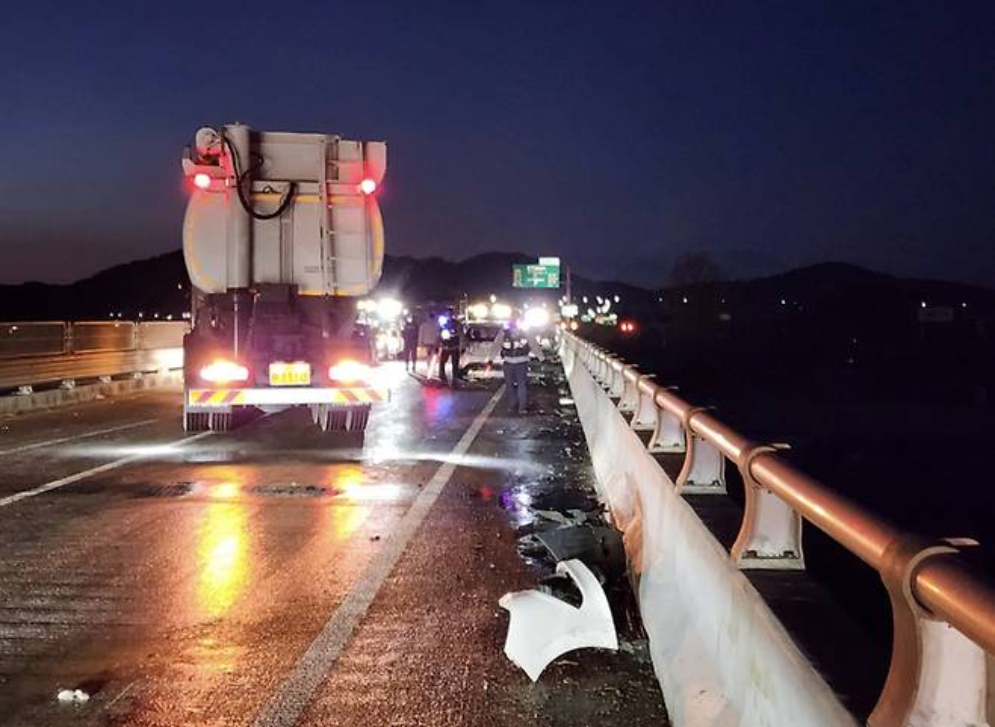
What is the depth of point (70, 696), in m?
4.926
